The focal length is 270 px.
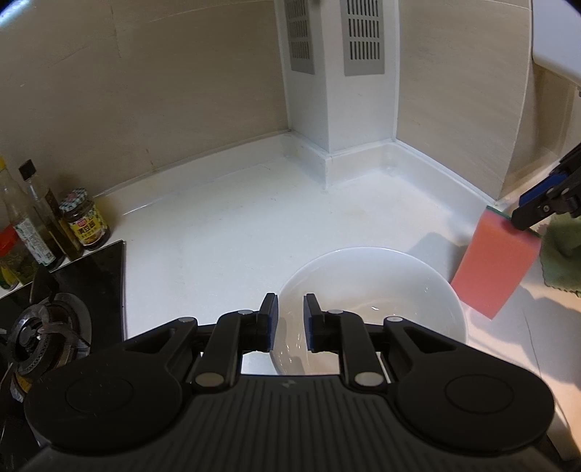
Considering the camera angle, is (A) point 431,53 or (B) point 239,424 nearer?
(B) point 239,424

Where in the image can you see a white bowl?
[374,291]

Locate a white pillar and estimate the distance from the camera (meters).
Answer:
(349,109), 0.383 meters

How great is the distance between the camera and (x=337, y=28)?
289 millimetres

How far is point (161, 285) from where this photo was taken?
32.3 cm

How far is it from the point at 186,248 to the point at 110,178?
22.5 centimetres

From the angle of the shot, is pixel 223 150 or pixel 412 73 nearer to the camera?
pixel 412 73

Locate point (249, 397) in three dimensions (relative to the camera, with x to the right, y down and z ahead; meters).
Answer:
(-0.010, 0.036, 0.054)

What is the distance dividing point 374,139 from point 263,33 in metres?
0.28

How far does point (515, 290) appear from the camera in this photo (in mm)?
261

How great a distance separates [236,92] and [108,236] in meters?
0.34

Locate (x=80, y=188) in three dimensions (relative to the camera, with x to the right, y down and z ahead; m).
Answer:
(-0.361, -0.089, 0.354)

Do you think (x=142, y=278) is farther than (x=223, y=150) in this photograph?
No

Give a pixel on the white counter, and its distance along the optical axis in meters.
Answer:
[225,225], 0.400 meters

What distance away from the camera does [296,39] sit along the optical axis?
0.35m

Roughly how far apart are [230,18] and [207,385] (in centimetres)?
49.5

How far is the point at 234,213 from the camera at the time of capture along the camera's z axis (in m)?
0.42

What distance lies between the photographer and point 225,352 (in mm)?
71

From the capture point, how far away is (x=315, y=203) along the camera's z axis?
42.1 centimetres

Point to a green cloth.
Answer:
(559, 254)

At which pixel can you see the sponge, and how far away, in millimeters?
(494, 265), 207 millimeters

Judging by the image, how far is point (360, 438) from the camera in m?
0.04
